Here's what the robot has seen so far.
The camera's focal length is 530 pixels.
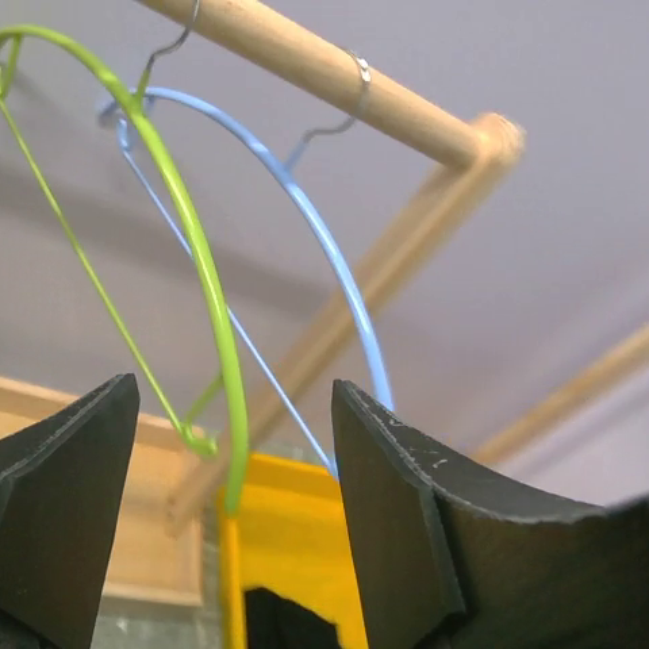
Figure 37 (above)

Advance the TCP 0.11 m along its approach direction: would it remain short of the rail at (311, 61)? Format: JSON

{"estimate": true}

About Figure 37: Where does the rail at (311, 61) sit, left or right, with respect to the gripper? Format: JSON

{"estimate": "right"}

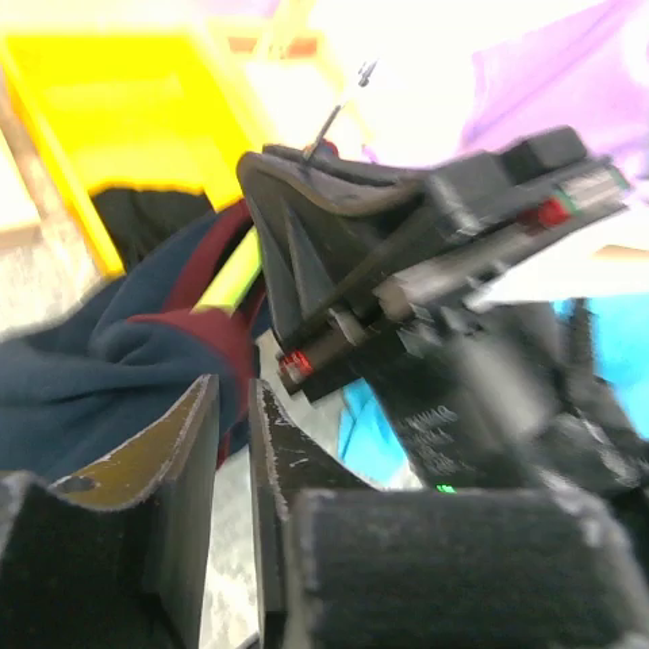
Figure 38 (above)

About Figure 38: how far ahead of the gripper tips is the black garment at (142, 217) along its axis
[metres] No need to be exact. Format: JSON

{"estimate_m": 0.34}

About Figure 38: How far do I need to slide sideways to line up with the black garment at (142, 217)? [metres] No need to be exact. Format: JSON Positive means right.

{"right_m": -0.11}

